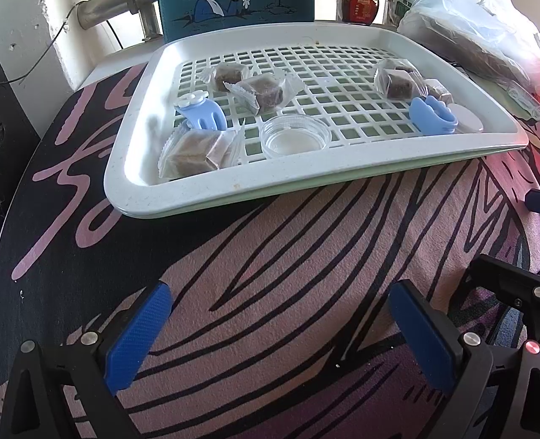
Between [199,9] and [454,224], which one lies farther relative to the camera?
[199,9]

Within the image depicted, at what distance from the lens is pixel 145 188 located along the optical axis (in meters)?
0.104

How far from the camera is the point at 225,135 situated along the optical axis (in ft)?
0.433

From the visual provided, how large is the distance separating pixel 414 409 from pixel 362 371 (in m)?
0.033

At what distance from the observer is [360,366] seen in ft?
0.303

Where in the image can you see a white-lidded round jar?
(465, 117)

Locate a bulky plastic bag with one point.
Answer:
(480, 31)

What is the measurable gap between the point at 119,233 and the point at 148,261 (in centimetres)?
2.9

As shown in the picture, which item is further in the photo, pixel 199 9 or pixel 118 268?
pixel 199 9

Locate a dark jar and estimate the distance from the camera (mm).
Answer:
(357, 1), 347 mm

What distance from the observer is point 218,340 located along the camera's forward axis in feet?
0.335

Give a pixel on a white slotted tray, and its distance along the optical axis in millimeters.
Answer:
(129, 187), 105 millimeters

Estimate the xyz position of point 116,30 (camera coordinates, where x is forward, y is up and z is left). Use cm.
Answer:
(42.0, 45.0, 38.0)

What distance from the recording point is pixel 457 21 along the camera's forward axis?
256mm

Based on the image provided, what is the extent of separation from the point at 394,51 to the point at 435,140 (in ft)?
0.790

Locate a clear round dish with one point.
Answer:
(294,136)

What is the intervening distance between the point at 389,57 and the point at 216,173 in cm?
28.7

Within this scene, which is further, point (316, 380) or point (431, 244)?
point (431, 244)

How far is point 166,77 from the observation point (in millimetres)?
203

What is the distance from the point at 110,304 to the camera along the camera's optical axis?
11.0 cm

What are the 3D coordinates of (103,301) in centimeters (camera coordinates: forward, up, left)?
(11.0, -4.4, 8.7)

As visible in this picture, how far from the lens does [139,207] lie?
0.099 m
